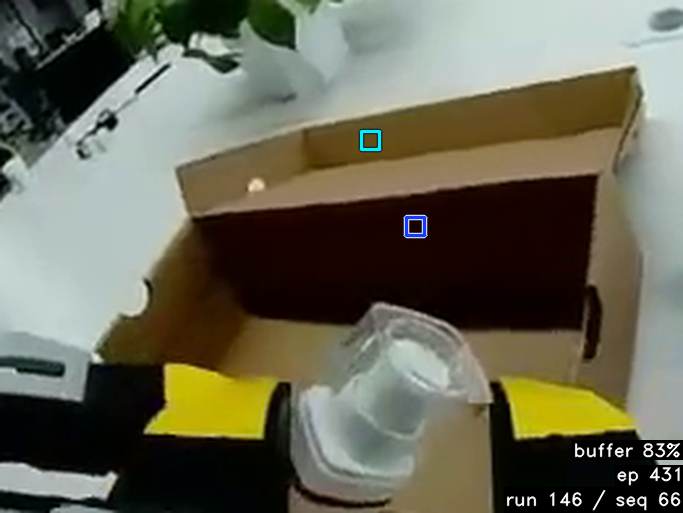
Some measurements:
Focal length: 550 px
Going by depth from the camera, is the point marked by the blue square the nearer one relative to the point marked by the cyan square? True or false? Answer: True
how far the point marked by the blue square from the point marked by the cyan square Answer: About 0.188 m.
